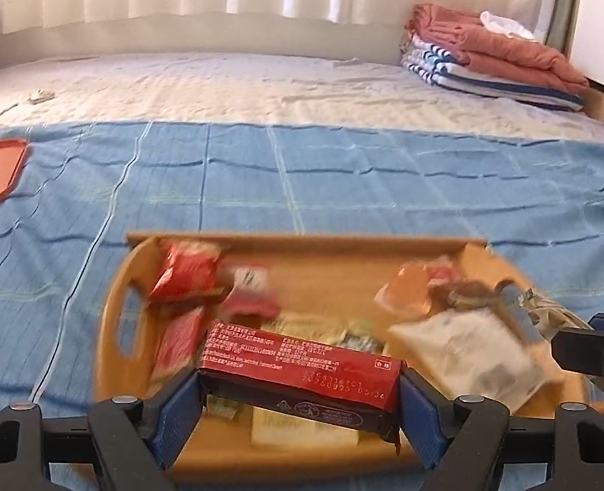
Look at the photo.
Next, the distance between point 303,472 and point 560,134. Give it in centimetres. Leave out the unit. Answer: 113.6
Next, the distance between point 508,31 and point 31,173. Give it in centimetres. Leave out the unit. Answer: 151.3
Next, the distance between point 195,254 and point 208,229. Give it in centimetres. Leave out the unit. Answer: 12.3
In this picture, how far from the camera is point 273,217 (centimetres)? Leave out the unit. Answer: 54.2
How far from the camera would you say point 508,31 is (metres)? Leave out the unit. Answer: 1.401
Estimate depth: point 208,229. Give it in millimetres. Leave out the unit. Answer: 504
